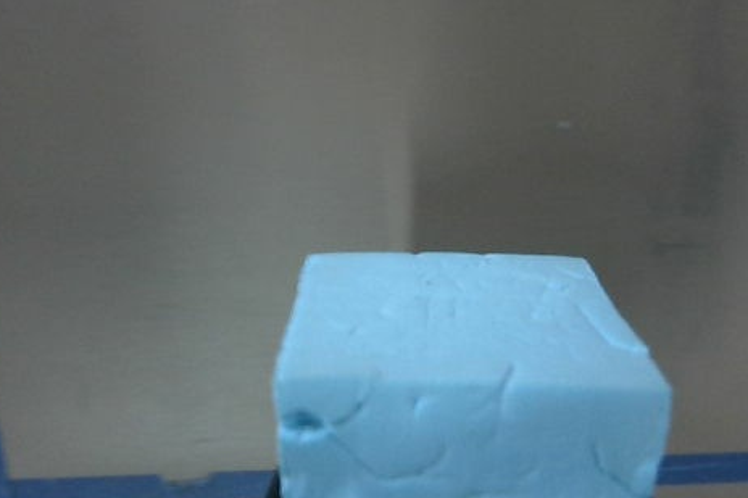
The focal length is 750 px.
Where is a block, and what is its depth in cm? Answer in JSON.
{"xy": [473, 402], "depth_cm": 11.7}
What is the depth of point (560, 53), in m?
0.20
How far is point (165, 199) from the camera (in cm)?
21.5
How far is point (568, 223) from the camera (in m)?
0.21
